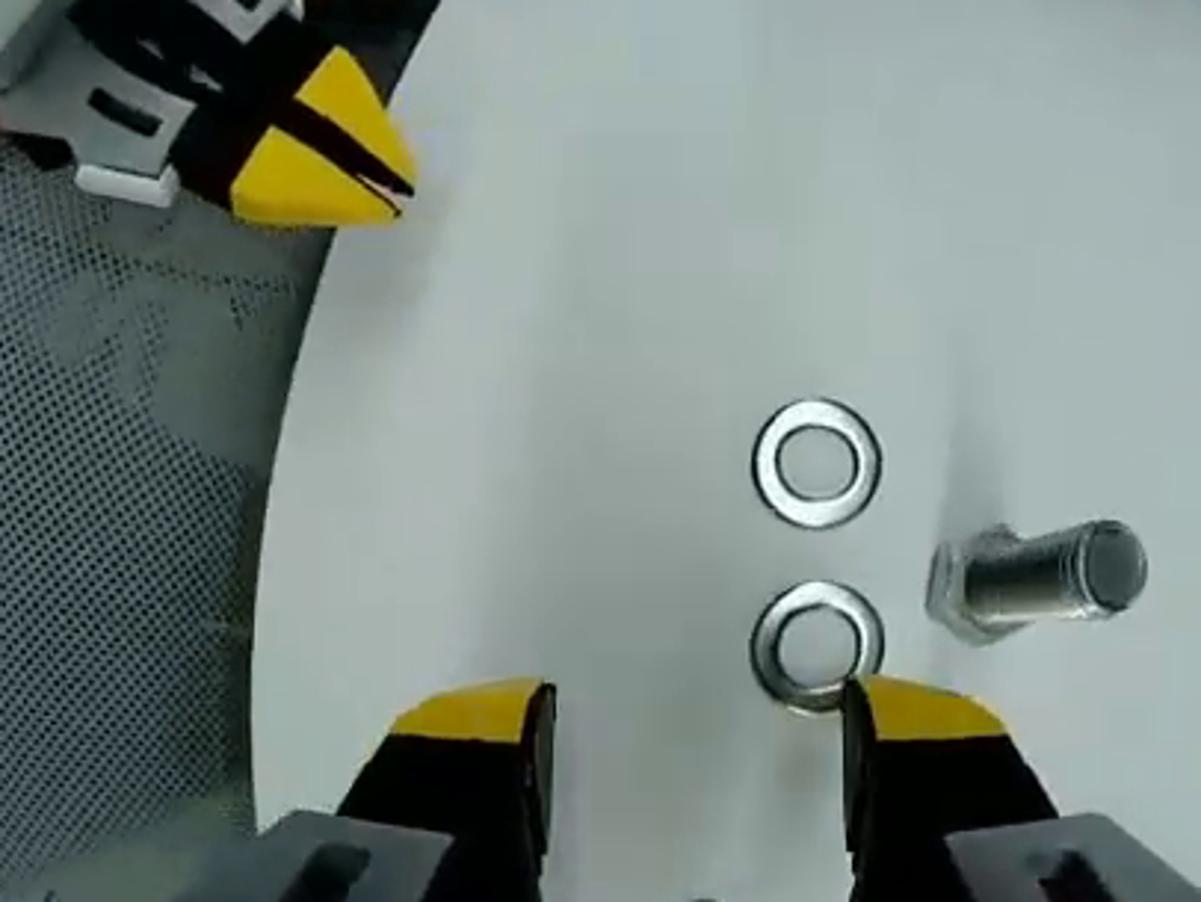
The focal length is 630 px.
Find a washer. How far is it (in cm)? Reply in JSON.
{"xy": [800, 415], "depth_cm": 17.6}
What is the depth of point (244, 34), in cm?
11.7
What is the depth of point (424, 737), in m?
0.084
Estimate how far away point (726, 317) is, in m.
0.188
